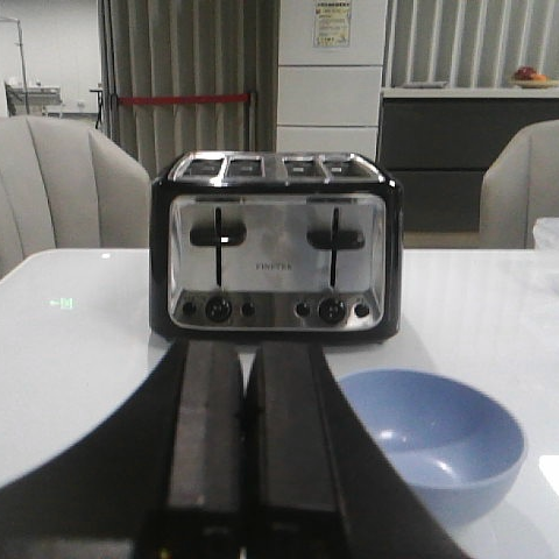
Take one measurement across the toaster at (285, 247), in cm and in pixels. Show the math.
Physical size ≈ 25.1 cm
Opposite edges: (150, 246), (401, 248)
Apparent size = √((401 - 150)² + (248 - 246)²) = 251 px
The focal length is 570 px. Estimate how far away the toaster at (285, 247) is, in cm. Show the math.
Depth = focal length · physical size / apparent size = 570 · 25.1 / 251 = 57.0 cm
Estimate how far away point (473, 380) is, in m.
0.543
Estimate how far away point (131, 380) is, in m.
0.540
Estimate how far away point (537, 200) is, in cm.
165.5
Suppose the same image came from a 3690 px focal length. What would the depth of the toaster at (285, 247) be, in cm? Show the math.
Depth = focal length · physical size / apparent size = 3690 · 25.1 / 251 = 369.0 cm
